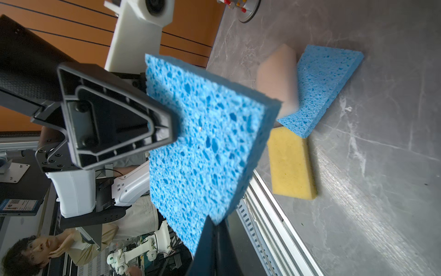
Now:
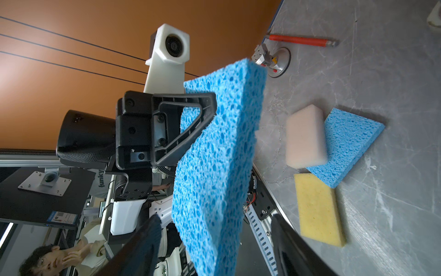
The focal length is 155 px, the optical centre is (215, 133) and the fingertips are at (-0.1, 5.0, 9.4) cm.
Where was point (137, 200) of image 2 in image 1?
[77, 171]
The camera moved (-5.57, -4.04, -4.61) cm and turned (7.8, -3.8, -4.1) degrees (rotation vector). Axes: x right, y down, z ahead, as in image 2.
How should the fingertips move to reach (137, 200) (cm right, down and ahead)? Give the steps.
In image 1: (77, 171)
Lens distortion: small
With the camera's turn undone = (77, 171) rotated by (-7.8, 3.8, 4.1) degrees = (87, 182)
Disparity in x = 87 - 137 = -50 px
Pixels from centre = 87 - 215 = -128 px
Depth = (focal length * move right - pixels from centre * move ahead) / disparity = (155 * (-5.57) - (-128) * (-4.61)) / (-50) = (-863.35 - 590.08) / (-50) = -1453.43 / (-50) = 29.1 cm
Right of the camera ~ -14.7 cm
Down from the camera ~ 11.8 cm
From the fingertips = (right, down, depth) - fingertips = (-14.7, 11.8, 29.1) - (-0.1, 5.0, 9.4) = (-14.6, 6.8, 19.7) cm
Between the fingers? no
